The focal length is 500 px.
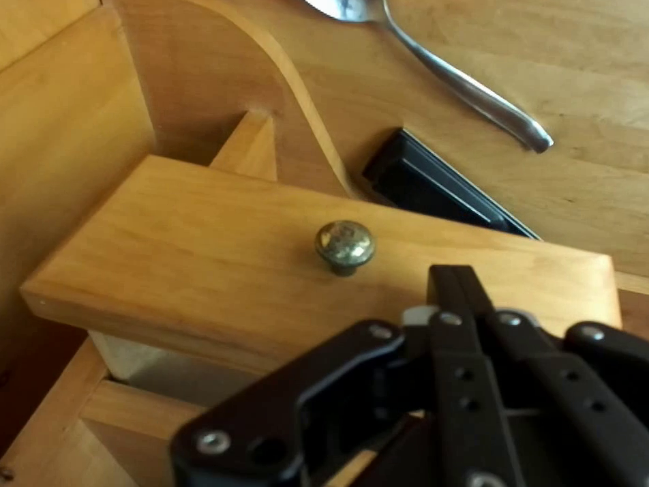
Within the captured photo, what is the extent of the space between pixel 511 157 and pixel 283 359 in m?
0.260

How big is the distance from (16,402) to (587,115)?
1.349 feet

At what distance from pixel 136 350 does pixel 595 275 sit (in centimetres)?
18.4

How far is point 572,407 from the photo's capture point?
0.085m

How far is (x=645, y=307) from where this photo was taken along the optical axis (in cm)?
40.2

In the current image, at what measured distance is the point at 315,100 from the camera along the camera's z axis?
0.364m

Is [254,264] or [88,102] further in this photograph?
[88,102]

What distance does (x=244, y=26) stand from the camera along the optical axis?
0.329 m

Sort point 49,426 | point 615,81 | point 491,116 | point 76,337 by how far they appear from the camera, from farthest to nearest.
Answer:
point 76,337, point 491,116, point 615,81, point 49,426

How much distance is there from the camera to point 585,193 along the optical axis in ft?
1.164

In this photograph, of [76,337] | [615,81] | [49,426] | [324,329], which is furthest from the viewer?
[76,337]

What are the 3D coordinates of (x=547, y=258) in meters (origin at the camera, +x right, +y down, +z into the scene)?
(0.086, 0.006, 0.186)

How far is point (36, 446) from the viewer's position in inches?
8.30

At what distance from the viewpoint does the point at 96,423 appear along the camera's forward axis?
219 mm

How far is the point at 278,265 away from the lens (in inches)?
7.09

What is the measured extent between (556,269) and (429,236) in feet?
0.161

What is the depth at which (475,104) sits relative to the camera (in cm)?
32.6

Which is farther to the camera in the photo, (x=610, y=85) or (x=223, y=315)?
(x=610, y=85)

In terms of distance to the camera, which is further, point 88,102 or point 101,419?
point 88,102

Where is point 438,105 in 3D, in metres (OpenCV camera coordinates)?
(0.078, -0.095, 0.338)

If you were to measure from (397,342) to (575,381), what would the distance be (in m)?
0.040

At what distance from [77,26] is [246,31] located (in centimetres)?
10.4

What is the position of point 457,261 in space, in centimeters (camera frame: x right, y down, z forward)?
(5.0, 0.7, 18.4)
